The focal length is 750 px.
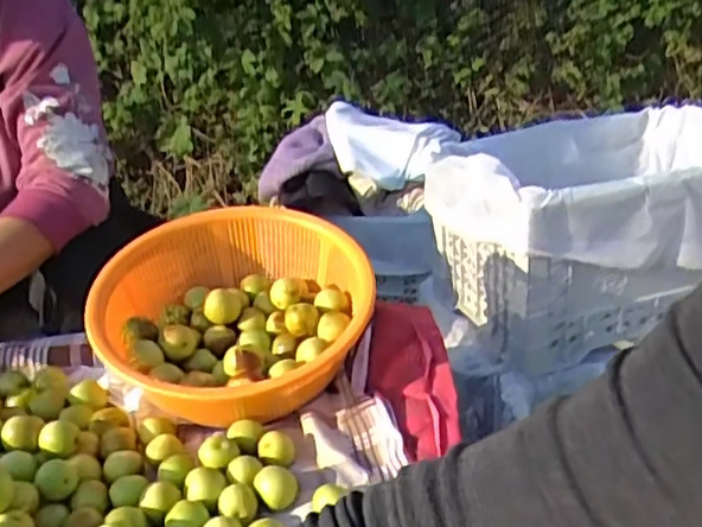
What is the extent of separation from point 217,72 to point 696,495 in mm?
1954

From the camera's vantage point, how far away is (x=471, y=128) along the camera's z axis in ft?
7.098

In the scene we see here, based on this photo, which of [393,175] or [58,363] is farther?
[393,175]

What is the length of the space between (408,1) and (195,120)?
0.685m

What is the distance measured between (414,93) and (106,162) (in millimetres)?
1346

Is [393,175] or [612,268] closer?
[612,268]

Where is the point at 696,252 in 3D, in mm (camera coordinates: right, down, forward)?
(441, -14, 952)

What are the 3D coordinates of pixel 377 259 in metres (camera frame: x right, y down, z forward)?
(0.053, -0.008, 1.502)

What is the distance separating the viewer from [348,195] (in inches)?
65.01

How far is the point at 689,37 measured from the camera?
7.077 ft

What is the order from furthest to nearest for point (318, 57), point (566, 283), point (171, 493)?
point (318, 57) → point (566, 283) → point (171, 493)

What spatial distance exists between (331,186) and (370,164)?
0.146 meters

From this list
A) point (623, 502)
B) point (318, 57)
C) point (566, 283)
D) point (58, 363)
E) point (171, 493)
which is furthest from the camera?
point (318, 57)

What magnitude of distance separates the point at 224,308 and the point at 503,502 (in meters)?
0.529

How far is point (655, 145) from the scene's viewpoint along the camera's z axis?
1.165 meters

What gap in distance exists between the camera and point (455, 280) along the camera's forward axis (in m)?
1.114

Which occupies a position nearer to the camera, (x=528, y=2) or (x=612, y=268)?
(x=612, y=268)

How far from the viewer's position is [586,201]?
2.855 ft

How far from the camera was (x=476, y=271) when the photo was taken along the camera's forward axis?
104.1 centimetres

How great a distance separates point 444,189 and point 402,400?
406mm

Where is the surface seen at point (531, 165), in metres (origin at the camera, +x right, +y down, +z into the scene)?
(0.273, -0.147, 1.129)

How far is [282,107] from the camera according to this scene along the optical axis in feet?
6.951

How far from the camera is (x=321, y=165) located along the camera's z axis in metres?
1.583
